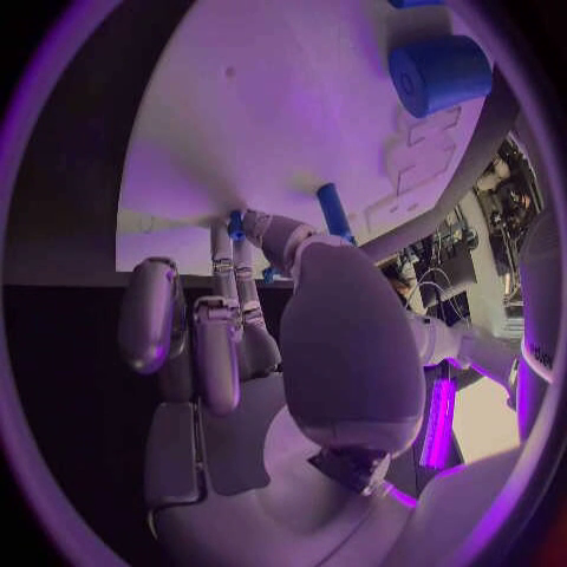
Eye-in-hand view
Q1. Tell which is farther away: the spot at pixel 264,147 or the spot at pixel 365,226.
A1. the spot at pixel 365,226

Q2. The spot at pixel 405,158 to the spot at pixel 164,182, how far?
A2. approx. 0.183m

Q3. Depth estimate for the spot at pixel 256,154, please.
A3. approx. 0.083m

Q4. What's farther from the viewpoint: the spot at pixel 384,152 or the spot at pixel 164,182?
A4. the spot at pixel 384,152

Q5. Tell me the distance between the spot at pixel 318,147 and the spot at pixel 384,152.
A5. approx. 0.067m

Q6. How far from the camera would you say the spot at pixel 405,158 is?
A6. approx. 0.095m

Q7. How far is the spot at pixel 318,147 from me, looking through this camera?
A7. approx. 0.089m

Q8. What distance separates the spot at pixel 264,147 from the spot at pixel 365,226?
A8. approx. 0.211m

